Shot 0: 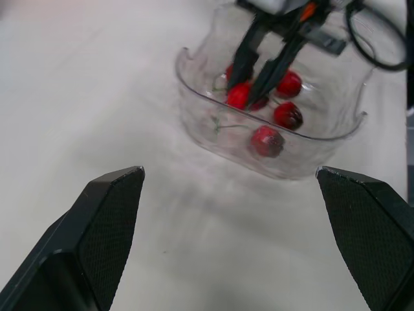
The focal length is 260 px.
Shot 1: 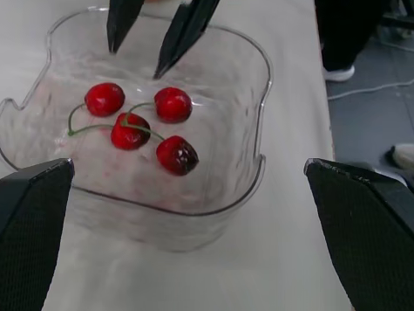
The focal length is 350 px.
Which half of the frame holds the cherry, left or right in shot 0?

Right

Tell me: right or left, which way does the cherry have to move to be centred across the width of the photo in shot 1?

Right

